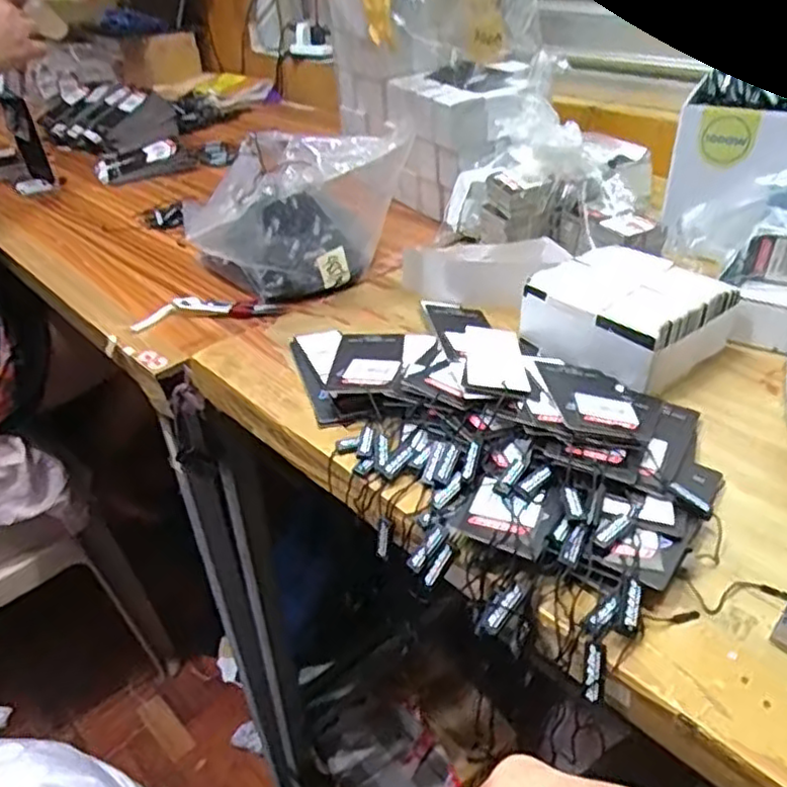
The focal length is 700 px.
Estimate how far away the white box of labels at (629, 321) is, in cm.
51.2
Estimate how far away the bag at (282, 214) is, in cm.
59.0
